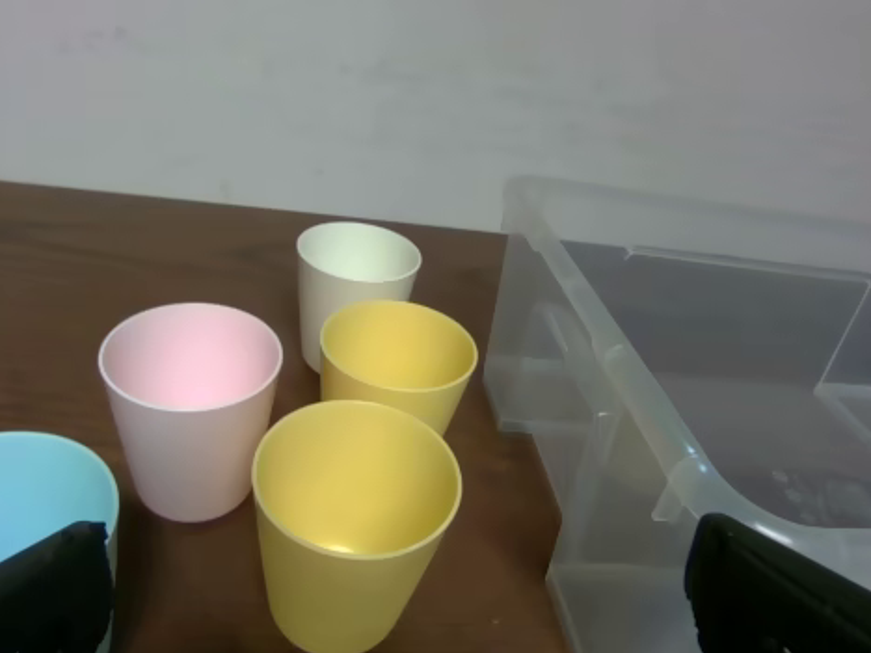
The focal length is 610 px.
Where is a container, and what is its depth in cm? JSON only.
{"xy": [732, 350], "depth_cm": 44.5}
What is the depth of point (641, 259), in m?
0.40
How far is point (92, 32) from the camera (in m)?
0.50
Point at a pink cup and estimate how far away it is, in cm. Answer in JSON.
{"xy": [190, 356], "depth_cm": 29.4}
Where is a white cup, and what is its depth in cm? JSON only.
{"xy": [360, 259], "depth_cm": 39.0}
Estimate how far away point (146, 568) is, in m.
0.26
